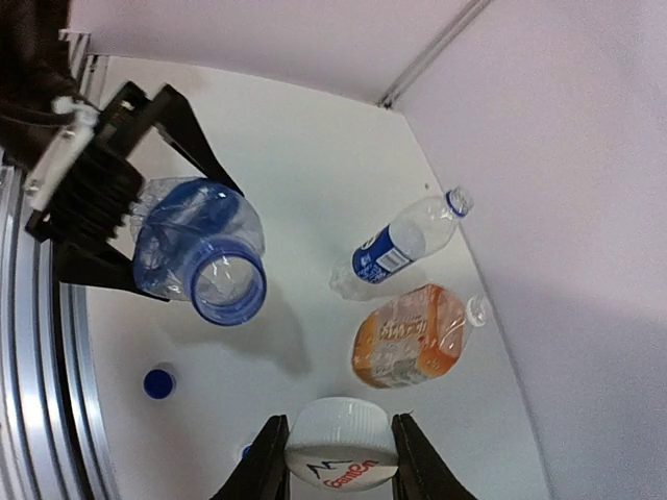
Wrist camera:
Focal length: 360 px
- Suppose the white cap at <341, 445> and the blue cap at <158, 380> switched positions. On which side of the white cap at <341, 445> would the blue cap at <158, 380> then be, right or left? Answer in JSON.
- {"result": "right"}
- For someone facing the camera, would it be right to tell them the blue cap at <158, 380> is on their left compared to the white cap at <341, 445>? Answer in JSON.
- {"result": "no"}
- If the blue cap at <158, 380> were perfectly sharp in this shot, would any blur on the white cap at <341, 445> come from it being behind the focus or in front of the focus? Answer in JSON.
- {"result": "in front of the focus"}
